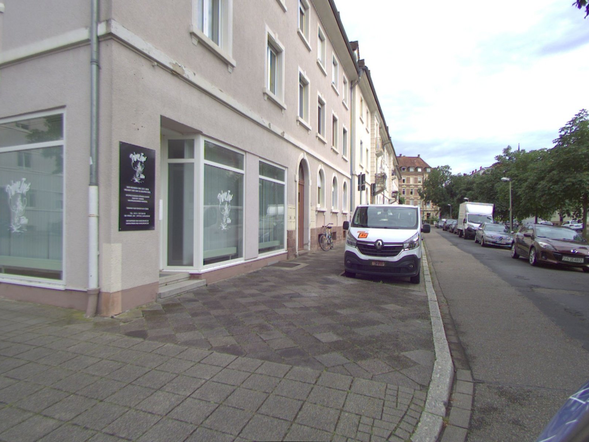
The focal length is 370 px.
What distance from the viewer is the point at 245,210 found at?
9.13 m

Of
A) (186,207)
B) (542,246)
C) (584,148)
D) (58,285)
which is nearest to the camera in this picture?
(58,285)

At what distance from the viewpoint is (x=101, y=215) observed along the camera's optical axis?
5150mm

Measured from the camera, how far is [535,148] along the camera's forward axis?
1562 inches

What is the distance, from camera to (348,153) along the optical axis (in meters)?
22.3

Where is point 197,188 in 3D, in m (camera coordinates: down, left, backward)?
(-0.62, 1.94, -7.27)

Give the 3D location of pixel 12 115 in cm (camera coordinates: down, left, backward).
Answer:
(-168, 470, -598)

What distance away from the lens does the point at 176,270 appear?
286 inches

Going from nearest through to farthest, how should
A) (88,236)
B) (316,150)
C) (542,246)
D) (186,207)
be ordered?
(88,236) < (186,207) < (542,246) < (316,150)

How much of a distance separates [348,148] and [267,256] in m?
13.6

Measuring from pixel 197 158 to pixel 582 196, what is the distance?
90.4ft

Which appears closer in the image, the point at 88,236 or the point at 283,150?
the point at 88,236

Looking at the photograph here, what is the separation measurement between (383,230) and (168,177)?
205 inches

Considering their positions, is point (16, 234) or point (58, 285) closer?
point (58, 285)

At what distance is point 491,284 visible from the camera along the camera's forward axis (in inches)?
339

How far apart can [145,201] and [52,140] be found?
1721 mm

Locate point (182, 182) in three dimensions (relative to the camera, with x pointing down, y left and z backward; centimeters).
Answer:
(-76, 230, -741)

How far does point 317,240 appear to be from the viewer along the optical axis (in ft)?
50.7

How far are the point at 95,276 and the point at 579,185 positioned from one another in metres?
27.8

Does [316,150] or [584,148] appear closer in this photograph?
[316,150]

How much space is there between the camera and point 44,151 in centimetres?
617

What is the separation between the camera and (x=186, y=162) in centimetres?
755

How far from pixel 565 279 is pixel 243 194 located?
846 cm
